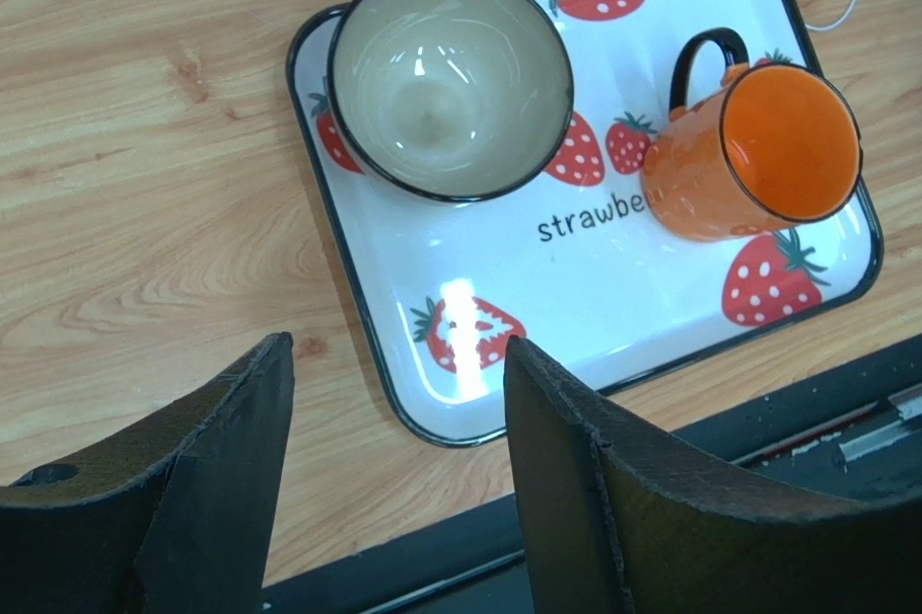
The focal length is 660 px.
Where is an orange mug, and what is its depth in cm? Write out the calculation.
Position in the image: (710, 163)
Edges: (728, 238), (787, 63)
Span in the image = √((787 - 728)² + (238 - 63)²) = 185 px
Real span ≈ 10.0 cm
Distance = focal length × real span / span in the image = 660 × 10.0 / 185 = 35.7 cm
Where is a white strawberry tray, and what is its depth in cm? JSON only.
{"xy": [552, 264], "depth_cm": 40.5}
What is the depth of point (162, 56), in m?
0.378
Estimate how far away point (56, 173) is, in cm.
35.8
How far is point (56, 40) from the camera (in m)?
0.367
